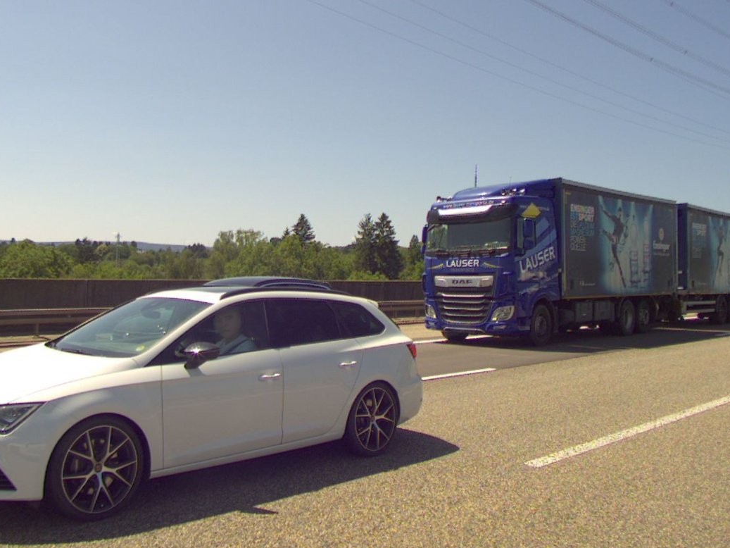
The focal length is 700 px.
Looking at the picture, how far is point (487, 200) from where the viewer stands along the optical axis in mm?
16930

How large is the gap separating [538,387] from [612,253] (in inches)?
419

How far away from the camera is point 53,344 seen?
5367 millimetres

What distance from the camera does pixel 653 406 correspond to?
914cm

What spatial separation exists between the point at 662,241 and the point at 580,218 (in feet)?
17.0

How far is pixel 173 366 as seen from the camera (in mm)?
4620

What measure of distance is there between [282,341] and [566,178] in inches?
552

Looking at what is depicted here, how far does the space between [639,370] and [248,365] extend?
9291 millimetres

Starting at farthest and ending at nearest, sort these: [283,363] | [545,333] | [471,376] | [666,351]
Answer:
[545,333]
[666,351]
[471,376]
[283,363]

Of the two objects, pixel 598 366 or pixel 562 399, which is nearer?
pixel 562 399

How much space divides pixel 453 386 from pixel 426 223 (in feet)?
27.0

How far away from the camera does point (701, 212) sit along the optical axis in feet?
82.9

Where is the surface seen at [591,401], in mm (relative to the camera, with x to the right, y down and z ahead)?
(2777, 1539, 9359)

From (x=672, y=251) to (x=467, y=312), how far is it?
30.5ft

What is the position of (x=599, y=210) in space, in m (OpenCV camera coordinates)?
(5.97, -1.58, 19.51)

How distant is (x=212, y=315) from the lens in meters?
5.03

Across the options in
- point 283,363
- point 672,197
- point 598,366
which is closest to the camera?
point 283,363

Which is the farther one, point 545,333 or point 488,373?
point 545,333

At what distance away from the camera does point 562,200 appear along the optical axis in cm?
1808

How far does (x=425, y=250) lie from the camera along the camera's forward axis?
18177mm

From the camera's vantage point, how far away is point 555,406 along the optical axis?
8.92 m

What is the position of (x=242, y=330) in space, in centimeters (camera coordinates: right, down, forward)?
(-99, 44, 554)
